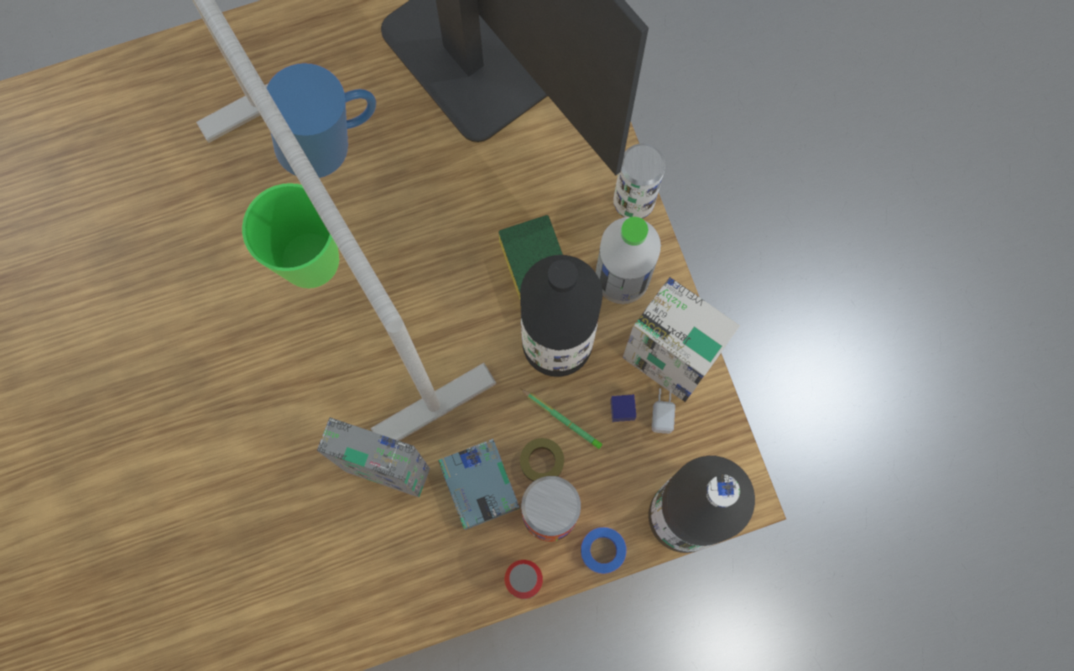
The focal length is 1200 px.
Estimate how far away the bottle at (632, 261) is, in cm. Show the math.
Real size ≈ 6.6 cm
Edge pixels: (599, 250), (654, 269)
Size in pixels = √((654 − 599)² + (269 − 250)²) = 58 px
Distance = focal length × real size / size in pixels = 1200 × 6.6 / 58 = 136.6 cm
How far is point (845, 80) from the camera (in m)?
2.415
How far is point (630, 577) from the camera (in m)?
2.192
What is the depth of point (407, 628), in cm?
141.7
